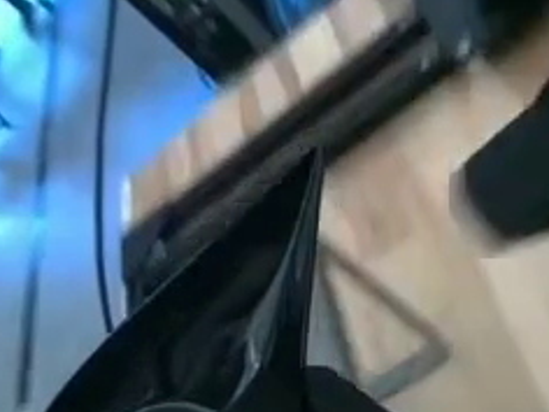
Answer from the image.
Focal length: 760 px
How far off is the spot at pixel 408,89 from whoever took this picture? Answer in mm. Maybe 541mm.
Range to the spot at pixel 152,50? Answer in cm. Around 322.2cm.
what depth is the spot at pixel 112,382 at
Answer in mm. It's 127mm away.
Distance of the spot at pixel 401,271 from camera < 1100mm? Yes.
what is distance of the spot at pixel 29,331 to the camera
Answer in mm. Around 2647mm.
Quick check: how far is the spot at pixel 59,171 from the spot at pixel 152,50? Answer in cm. My estimate is 65.1cm.
